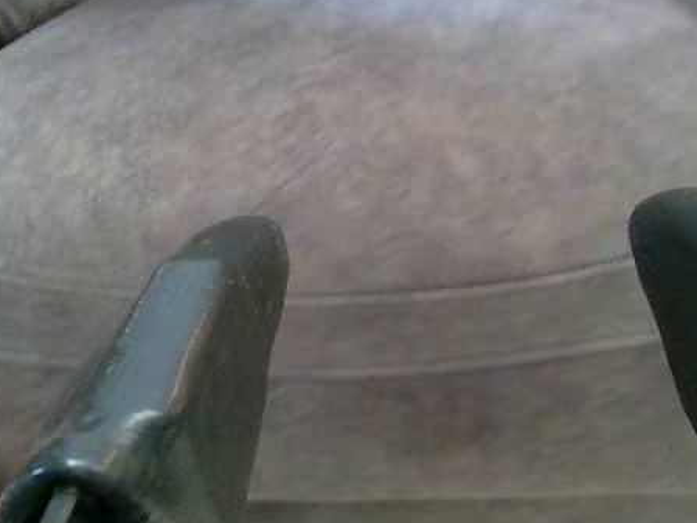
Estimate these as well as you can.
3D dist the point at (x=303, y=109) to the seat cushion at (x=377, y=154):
5 cm
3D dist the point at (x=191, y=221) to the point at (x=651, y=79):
25 cm
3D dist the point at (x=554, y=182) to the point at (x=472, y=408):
12 cm
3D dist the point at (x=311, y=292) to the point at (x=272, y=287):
20 cm
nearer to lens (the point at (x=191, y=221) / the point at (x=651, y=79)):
the point at (x=191, y=221)
